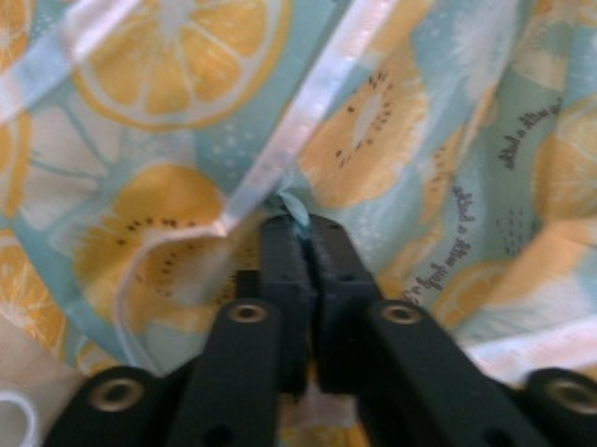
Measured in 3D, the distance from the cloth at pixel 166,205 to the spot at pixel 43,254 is 3.7cm.
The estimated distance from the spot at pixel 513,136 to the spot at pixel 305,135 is 6.6cm.
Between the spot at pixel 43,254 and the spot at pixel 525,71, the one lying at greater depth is the spot at pixel 525,71.
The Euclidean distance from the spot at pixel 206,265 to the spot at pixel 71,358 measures 4.9cm.
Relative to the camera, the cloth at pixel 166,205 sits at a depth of 11.1cm.
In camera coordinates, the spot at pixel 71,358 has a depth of 11.3cm.
